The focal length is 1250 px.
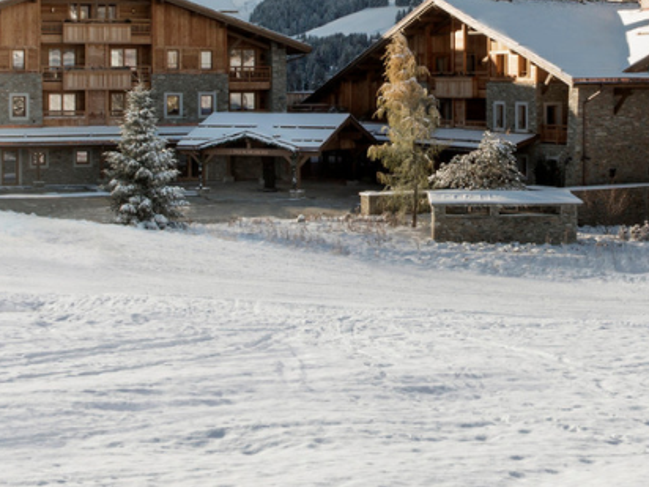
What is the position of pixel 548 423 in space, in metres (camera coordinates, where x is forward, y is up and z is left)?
(13.47, -1.97, -2.47)

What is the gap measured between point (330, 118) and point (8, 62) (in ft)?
42.6

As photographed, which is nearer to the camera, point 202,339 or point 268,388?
point 268,388

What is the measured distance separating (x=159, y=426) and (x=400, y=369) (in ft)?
13.1

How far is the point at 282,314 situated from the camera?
65.1ft

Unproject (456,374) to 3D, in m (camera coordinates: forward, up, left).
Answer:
(15.64, -1.65, -1.67)

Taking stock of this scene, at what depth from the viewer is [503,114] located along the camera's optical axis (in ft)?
151

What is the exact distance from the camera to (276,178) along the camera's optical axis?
1923 inches

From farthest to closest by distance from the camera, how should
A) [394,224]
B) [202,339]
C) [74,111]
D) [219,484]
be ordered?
[74,111], [394,224], [202,339], [219,484]

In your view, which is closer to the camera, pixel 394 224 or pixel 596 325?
pixel 596 325

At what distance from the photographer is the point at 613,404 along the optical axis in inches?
567

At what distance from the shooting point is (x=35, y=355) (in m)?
16.2

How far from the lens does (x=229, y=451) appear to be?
12.0 meters

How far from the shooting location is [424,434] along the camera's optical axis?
1282cm

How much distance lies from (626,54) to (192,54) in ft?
61.1

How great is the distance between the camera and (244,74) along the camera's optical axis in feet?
177

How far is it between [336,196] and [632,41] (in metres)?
12.0

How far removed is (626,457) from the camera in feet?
39.6

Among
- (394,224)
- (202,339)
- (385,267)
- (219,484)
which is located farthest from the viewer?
(394,224)

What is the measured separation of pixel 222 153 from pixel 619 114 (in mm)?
15839

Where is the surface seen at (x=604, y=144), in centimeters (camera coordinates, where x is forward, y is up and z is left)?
(4182, 337, -951)

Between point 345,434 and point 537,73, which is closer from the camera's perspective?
point 345,434

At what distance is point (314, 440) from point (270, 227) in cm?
2148
